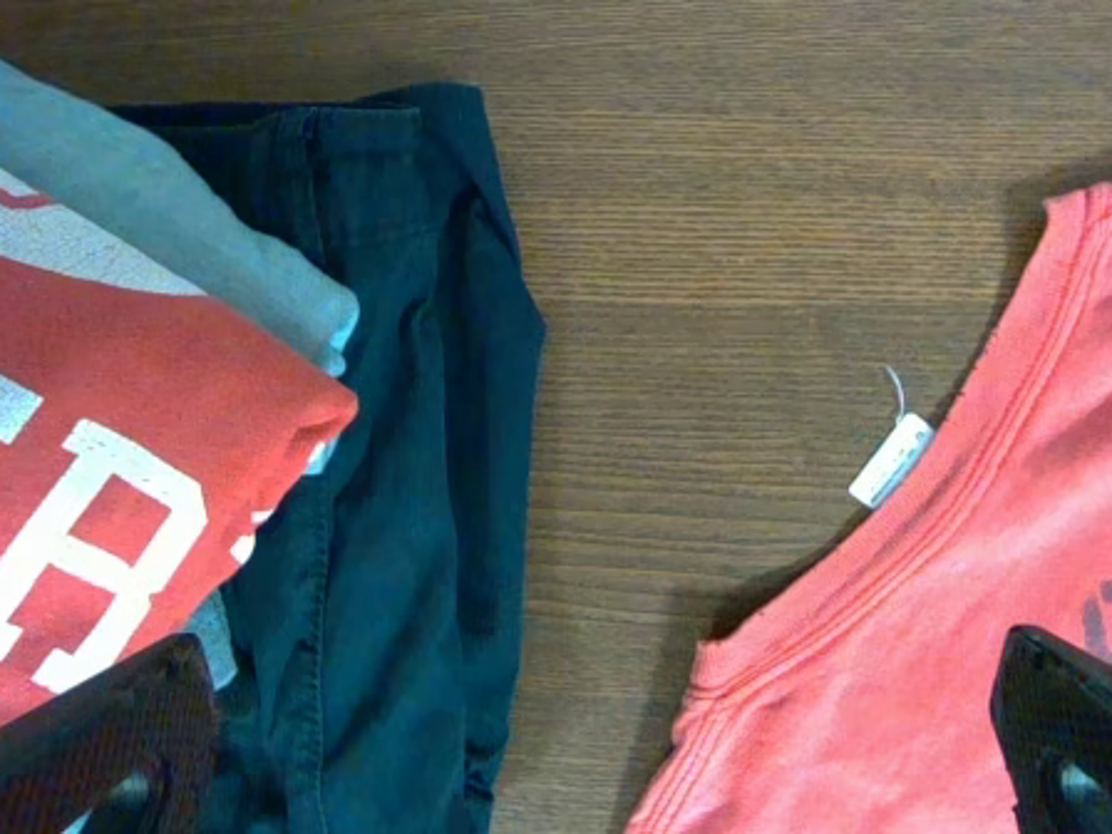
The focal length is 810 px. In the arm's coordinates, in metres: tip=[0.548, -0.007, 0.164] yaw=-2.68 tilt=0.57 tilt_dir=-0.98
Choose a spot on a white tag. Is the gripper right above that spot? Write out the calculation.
White tag: pixel (889, 460)
Spot straight below the gripper: (648, 550)
Gap right in the picture ≈ 0.079 m
Gap up in the picture ≈ 0.030 m
Picture right, in the arm's axes = (cos(yaw), sin(yaw)) = (cos(-2.68), sin(-2.68)) = (-0.895, -0.445)
Picture up, in the arm's axes = (-sin(yaw), cos(yaw)) = (0.445, -0.895)
Move = gap right × picture right + gap up × picture up = 0.079 × (-0.895, -0.445) + 0.030 × (0.445, -0.895) = (-0.057, -0.062) m
Target = tip + move = (0.548, -0.007) + (-0.057, -0.062) = (0.491, -0.069) m
Distance to move = √((-0.057)² + (-0.062)²) = 0.084 m
Lined up (within 0.02 m)? 0.084 ≥ 0.02, so no
